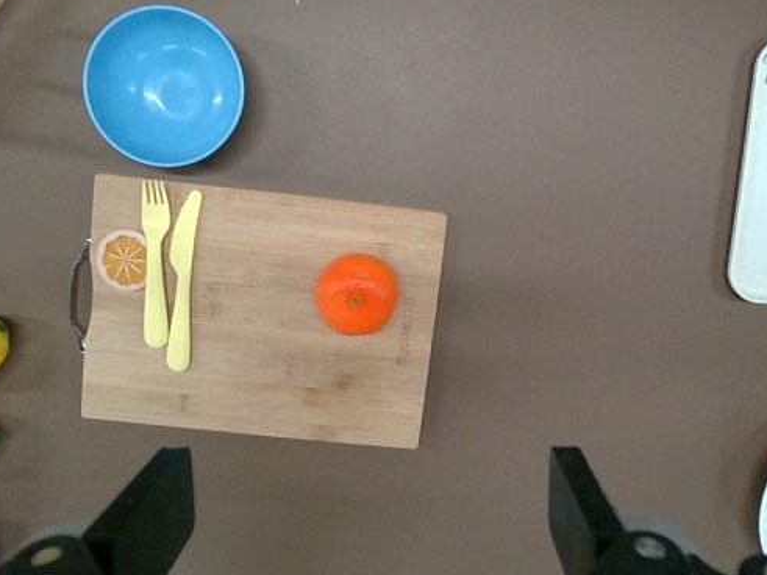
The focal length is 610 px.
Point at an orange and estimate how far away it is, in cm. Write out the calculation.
Pixel: (360, 286)
Edges: (356, 253), (356, 335)
Span in pixels = 335 - 253 = 82 px
Real span: about 7.2 cm
Distance = focal length * real span / span in pixels = 610 * 7.2 / 82 = 53.6 cm
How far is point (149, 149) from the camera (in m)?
0.531
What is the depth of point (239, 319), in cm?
57.6
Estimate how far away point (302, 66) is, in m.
0.565
